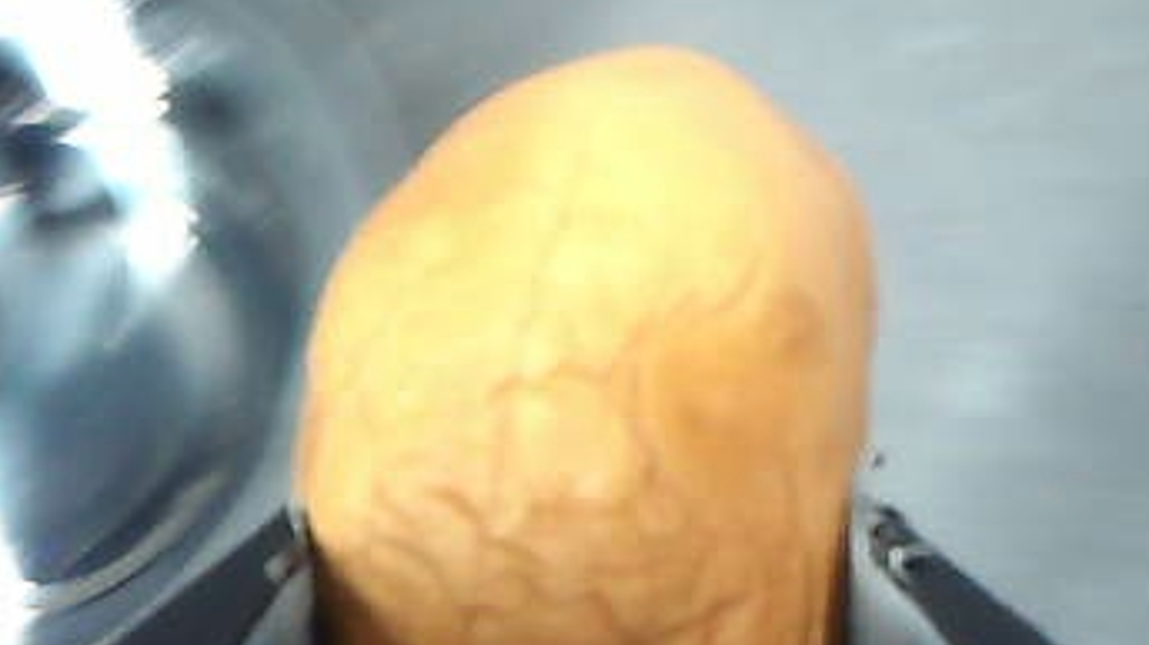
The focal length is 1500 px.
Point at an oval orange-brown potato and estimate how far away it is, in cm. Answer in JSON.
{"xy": [592, 359], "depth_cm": 11.1}
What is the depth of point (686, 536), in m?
0.109
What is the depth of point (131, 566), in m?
0.432
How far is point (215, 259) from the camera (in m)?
0.483
